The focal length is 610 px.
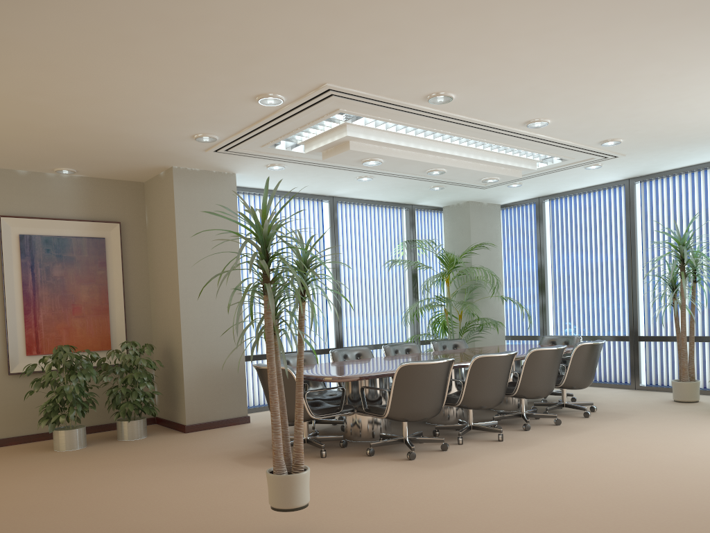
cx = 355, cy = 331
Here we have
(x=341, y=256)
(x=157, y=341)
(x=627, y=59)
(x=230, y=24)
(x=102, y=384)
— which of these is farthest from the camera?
(x=341, y=256)

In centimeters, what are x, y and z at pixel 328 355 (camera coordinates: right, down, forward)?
(-40, 36, 921)

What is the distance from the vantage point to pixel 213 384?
7.23 meters

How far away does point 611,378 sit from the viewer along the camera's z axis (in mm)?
9308

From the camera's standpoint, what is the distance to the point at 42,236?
22.7ft

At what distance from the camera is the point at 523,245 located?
410 inches

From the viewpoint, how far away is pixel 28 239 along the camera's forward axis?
682cm

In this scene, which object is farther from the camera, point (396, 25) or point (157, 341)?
point (157, 341)

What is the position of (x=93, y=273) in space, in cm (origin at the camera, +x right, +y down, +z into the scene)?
(-310, -69, 725)

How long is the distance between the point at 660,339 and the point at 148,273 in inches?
275

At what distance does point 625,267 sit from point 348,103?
5.71 meters

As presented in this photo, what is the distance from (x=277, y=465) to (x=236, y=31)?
2.62 metres

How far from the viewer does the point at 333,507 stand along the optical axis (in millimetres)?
4086

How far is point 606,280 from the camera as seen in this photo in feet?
30.5

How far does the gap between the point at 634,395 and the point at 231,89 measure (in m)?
6.61

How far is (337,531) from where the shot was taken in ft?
11.9

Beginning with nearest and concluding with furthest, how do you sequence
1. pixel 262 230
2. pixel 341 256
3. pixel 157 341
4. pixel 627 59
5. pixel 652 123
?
pixel 262 230 < pixel 627 59 < pixel 652 123 < pixel 157 341 < pixel 341 256

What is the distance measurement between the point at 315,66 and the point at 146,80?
1235mm

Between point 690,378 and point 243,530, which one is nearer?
point 243,530

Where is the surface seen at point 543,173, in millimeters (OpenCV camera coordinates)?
(2502, -2095, 8127)

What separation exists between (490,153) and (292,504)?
16.4ft

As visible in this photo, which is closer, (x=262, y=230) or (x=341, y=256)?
(x=262, y=230)

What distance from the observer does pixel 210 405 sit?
7.20 meters
